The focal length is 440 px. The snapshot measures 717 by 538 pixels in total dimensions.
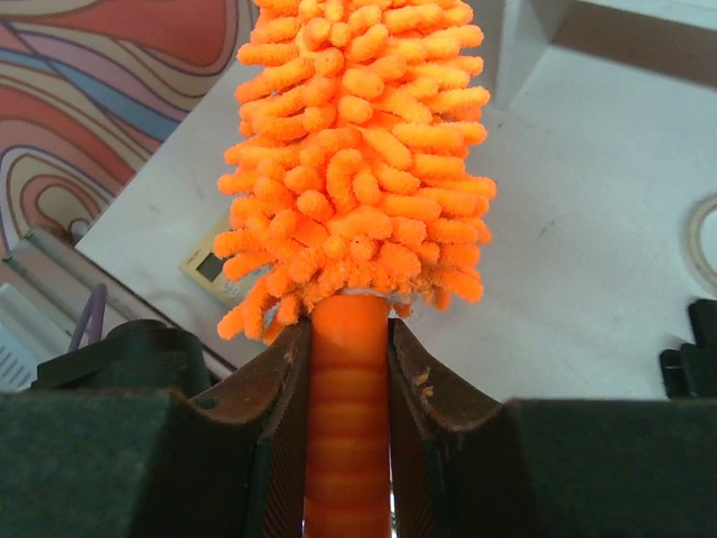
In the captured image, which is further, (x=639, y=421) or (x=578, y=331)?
(x=578, y=331)

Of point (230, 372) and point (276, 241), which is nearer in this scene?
point (276, 241)

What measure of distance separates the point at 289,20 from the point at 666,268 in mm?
302

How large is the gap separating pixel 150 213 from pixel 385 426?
0.389m

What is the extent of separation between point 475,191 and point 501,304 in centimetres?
20.7

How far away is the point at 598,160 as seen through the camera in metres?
0.355

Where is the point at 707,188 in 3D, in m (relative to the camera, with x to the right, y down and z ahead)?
(0.260, -0.063, 0.327)

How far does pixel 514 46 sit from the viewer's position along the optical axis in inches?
13.36

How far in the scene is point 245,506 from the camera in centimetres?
6.2

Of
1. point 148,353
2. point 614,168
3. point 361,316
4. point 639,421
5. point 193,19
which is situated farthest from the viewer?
point 193,19

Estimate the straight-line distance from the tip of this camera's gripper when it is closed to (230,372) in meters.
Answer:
0.231

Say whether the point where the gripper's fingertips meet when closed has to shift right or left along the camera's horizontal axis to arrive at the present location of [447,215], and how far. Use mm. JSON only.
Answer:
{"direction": "right", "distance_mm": 28}

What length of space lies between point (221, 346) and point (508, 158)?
28.5cm

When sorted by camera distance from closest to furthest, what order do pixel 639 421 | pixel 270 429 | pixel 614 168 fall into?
pixel 639 421 < pixel 270 429 < pixel 614 168

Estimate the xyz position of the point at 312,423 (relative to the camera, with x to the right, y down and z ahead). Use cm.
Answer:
(-1.2, 3.9, 11.6)

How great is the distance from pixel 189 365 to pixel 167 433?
0.201 metres

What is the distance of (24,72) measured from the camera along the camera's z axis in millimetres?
394

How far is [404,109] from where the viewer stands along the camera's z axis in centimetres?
13.8

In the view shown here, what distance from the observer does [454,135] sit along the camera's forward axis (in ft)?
0.438

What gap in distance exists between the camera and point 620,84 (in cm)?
37.9

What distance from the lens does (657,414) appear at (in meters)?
0.034

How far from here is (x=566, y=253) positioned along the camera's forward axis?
12.98 inches

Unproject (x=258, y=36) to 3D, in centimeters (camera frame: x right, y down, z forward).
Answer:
(-3.5, -8.3, 15.5)

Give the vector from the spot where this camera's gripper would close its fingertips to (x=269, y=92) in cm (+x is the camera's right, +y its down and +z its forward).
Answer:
(-2.8, -7.9, 0.0)

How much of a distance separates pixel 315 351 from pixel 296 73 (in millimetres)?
89

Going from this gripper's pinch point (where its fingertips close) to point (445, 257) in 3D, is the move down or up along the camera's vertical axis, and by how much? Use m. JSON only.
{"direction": "up", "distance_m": 0.022}

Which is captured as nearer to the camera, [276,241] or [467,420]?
[467,420]
